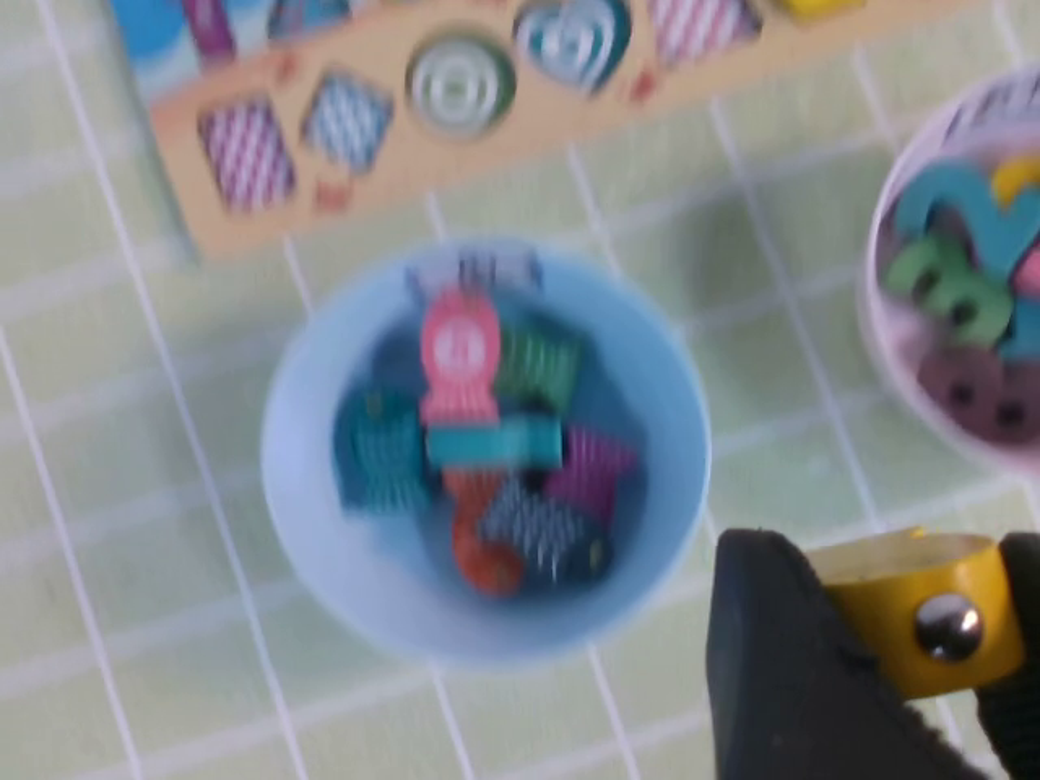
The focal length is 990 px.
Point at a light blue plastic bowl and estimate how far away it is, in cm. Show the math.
Pixel: (307, 489)
Edges: (262, 451), (709, 451)
Span in pixels = 709 - 262 = 447 px
True span ≈ 11.8 cm
Distance from the camera = focal length × true span / span in pixels = 990 × 11.8 / 447 = 26.1 cm
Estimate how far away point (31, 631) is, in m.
0.307
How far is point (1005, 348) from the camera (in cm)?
29.1
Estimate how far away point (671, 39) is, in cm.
31.3
